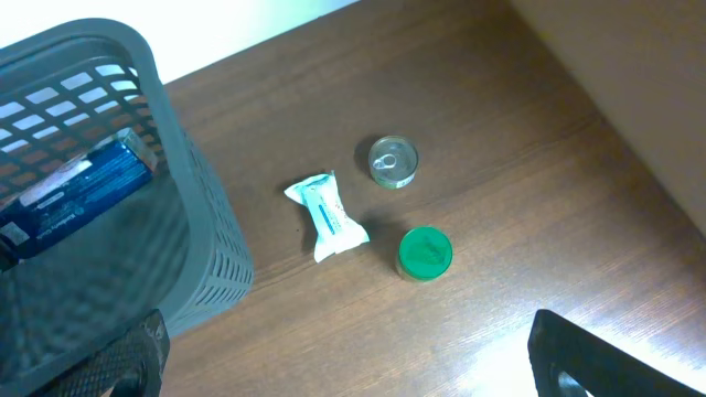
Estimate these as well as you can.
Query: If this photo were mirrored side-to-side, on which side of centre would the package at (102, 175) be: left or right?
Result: Right.
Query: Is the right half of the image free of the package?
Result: Yes.
